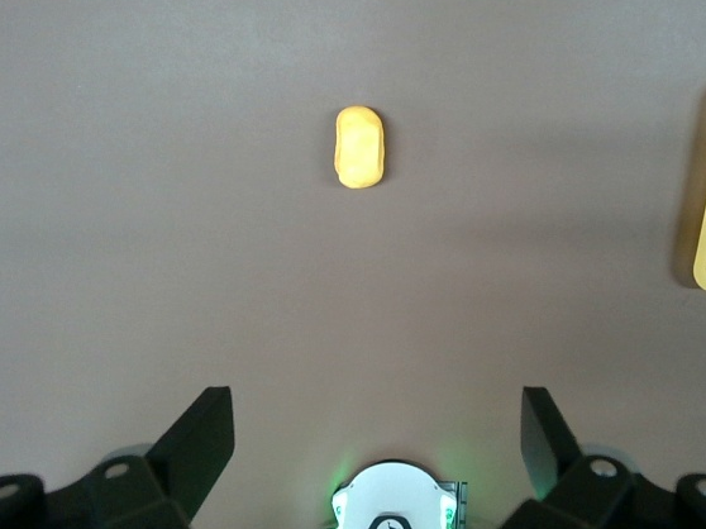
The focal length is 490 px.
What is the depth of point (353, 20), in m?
0.547
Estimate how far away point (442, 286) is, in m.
0.634
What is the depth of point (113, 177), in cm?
61.0
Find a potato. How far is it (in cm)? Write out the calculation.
Pixel: (358, 146)
Endpoints: (359, 106), (359, 187)
Size in the image = 187 − 106 = 81 px
Actual size ≈ 9.0 cm
Depth = focal length × actual size / size in the image = 490 × 9.0 / 81 = 54.4 cm
